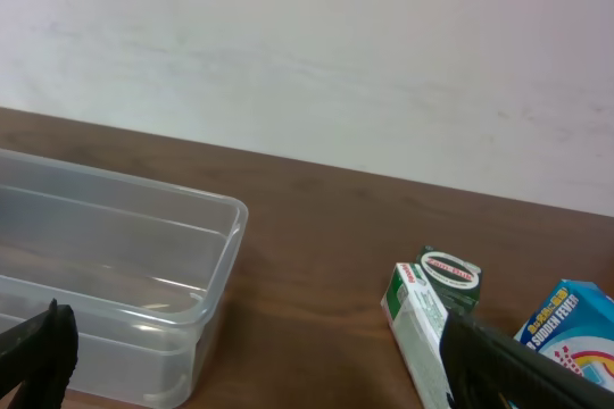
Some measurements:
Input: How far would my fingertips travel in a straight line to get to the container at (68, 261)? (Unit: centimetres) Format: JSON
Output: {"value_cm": 30.1}
